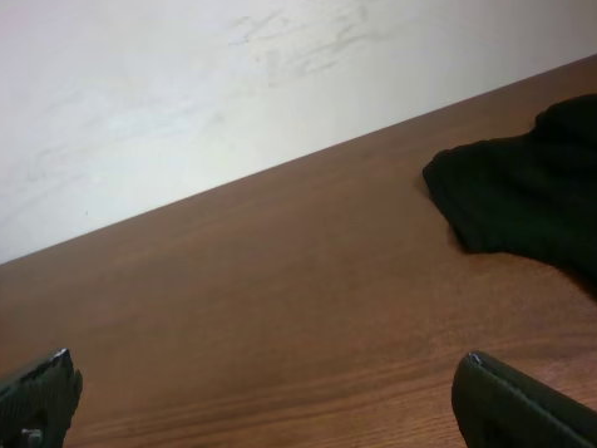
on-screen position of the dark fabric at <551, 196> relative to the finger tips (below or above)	above
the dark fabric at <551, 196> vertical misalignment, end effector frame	5.3 centimeters down
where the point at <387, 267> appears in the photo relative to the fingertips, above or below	above
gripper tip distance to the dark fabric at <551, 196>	35.5 centimeters
